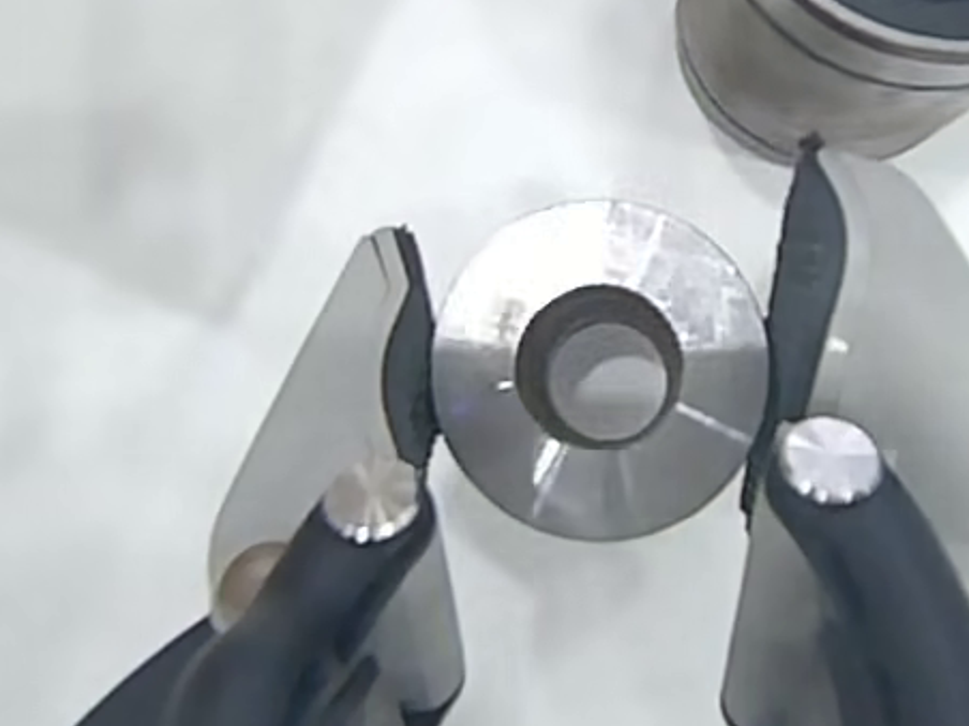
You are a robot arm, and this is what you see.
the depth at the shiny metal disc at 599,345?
11.4 centimeters, roughly.

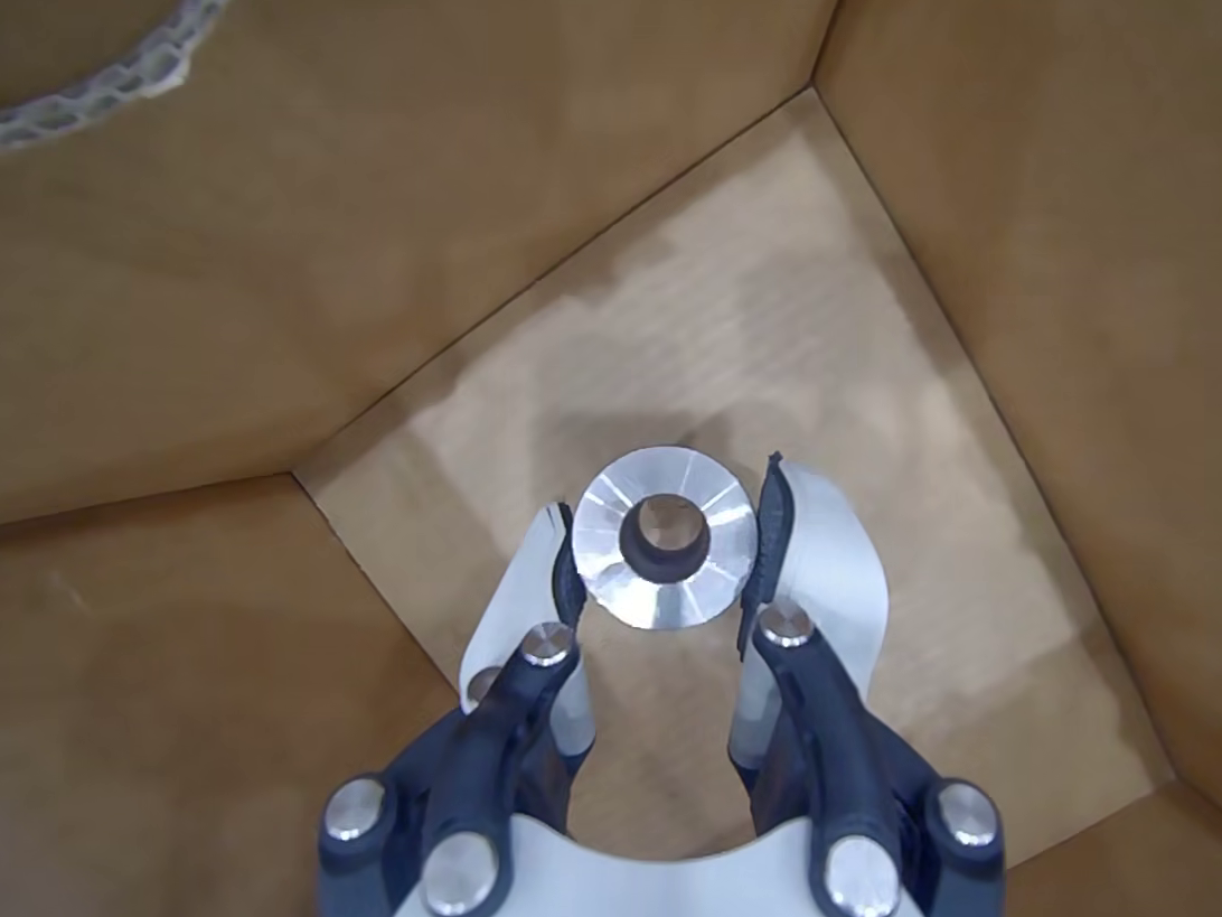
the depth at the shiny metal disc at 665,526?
12.2 centimeters, roughly.

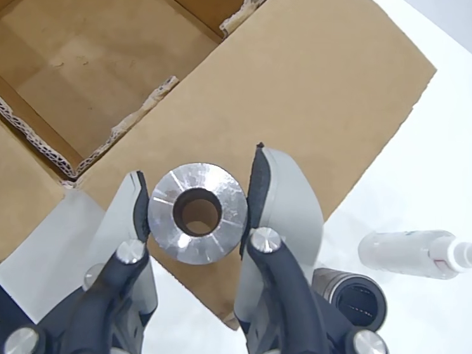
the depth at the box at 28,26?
36.0 centimeters, roughly.

